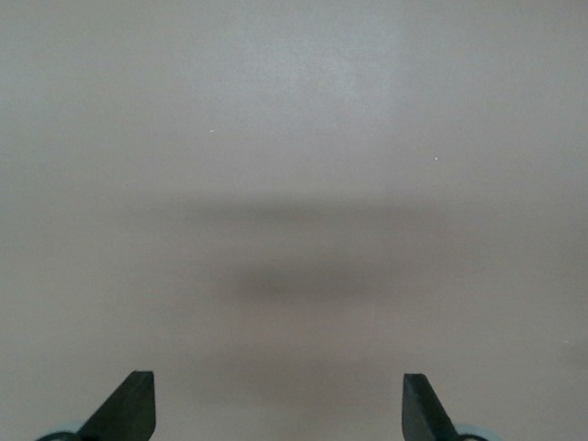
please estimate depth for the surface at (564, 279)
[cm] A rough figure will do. About 55 cm from the camera.
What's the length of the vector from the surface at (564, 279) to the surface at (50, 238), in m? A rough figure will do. Around 0.67 m.
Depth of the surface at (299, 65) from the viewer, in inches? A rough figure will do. 20 in or so.
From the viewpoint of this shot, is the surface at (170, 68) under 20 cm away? No
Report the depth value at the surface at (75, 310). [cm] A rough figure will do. About 59 cm.
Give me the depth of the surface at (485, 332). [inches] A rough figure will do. The depth is 23 in.
